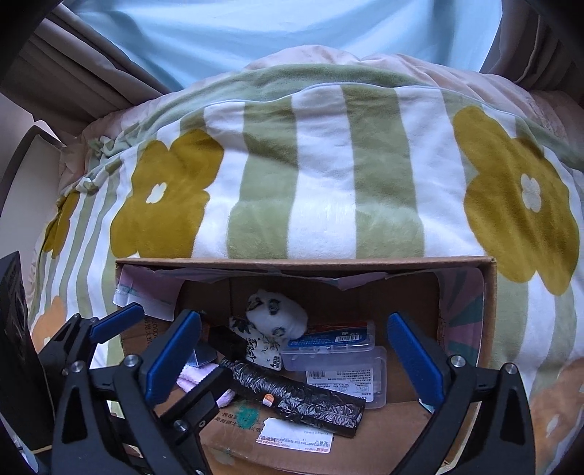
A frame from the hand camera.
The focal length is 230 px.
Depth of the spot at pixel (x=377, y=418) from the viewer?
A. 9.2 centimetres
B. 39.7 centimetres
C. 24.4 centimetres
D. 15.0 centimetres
D. 15.0 centimetres
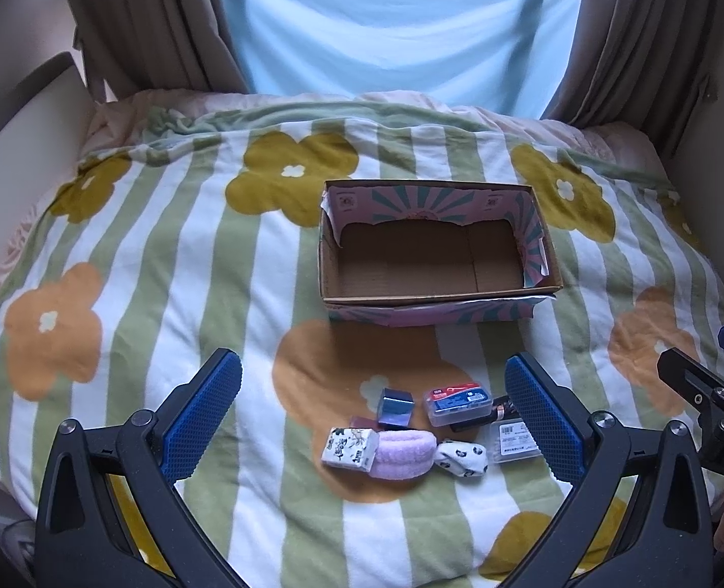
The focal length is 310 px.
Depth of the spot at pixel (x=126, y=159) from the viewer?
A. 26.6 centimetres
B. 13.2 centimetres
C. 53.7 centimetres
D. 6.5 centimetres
C. 53.7 centimetres
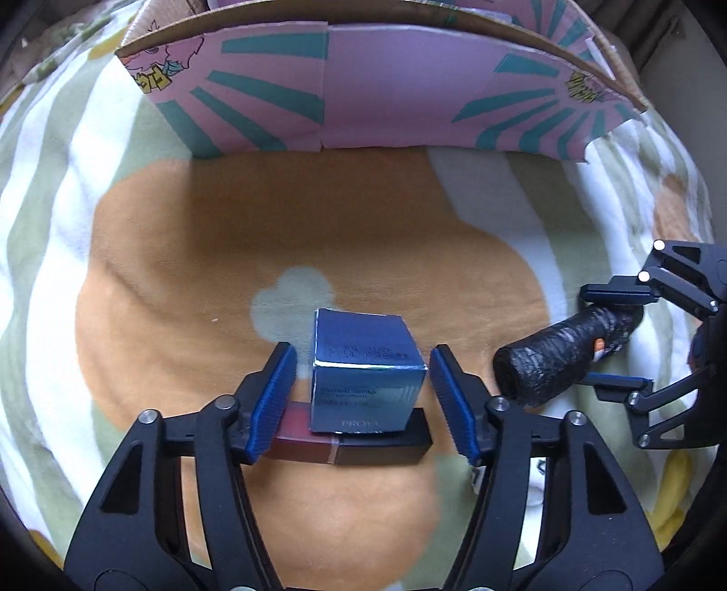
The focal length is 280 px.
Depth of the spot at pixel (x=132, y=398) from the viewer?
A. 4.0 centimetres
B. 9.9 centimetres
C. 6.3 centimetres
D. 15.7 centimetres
B. 9.9 centimetres
